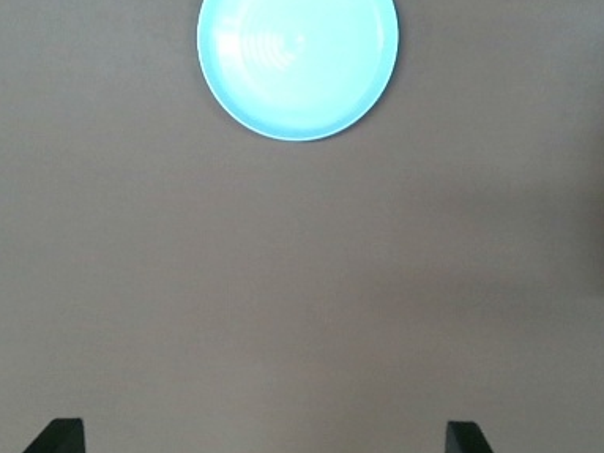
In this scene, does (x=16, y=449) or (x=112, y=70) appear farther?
(x=16, y=449)

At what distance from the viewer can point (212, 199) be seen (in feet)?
2.022

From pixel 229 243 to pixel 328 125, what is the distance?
0.157 meters

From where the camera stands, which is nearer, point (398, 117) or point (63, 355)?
point (398, 117)

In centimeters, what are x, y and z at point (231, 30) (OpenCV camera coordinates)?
(-6.6, -18.3, 57.1)

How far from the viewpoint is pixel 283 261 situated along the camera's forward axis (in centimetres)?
62.4

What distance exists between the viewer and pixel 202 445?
0.672m

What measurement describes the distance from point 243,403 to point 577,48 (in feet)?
1.600

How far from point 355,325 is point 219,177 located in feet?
0.674

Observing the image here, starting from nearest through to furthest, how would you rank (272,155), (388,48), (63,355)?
1. (388,48)
2. (272,155)
3. (63,355)

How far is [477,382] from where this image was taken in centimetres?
63.7

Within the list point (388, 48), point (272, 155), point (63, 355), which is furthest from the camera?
point (63, 355)

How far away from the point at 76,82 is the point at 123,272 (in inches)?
7.74

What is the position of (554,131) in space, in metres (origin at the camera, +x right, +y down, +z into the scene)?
(0.241, -0.091, 0.581)

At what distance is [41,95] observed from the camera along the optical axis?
60.7 cm

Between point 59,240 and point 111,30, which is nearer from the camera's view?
point 111,30

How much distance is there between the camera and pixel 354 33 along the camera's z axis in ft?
1.853

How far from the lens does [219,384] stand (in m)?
0.657

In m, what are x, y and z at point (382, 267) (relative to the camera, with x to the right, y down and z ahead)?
(0.081, 0.041, 0.619)

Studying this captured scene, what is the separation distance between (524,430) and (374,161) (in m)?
0.327

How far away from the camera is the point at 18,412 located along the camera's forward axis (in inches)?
26.77

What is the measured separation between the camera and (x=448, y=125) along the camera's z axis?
1.925ft

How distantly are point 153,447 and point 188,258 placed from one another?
22.3cm
